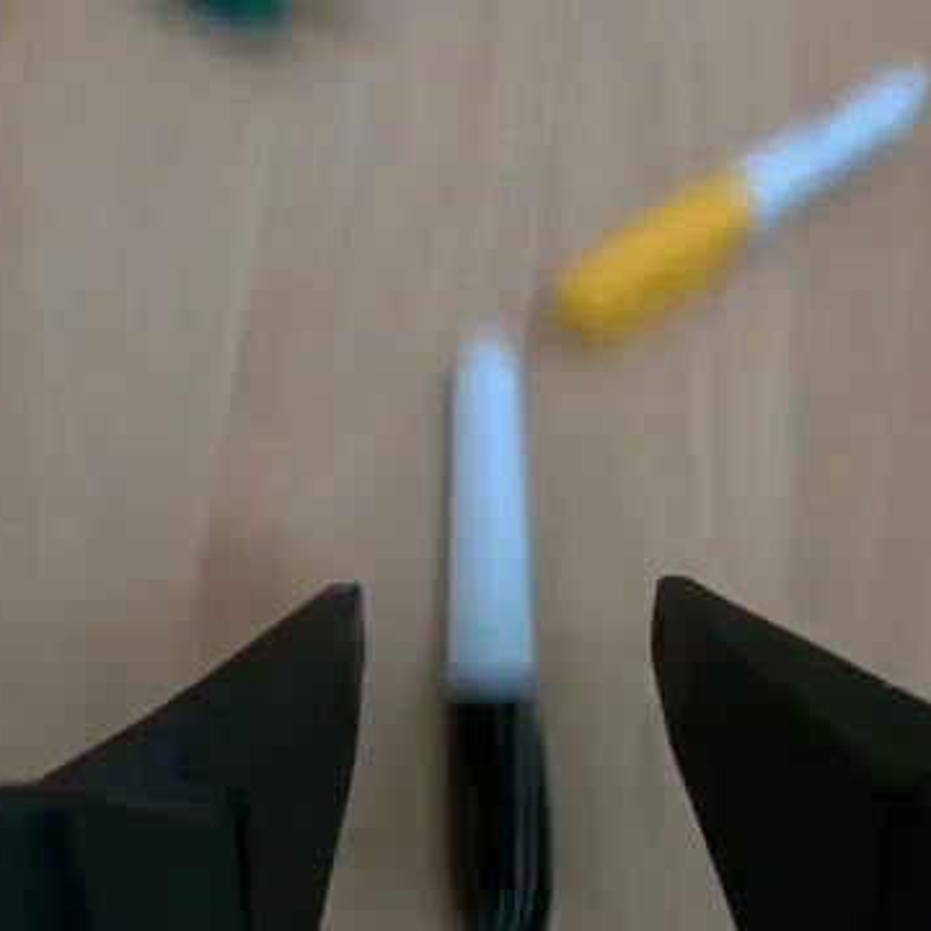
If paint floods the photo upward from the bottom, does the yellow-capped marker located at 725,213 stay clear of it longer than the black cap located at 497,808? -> yes
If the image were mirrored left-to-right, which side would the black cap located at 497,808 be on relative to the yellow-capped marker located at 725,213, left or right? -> right
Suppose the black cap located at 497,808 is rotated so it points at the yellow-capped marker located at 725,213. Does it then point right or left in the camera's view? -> right
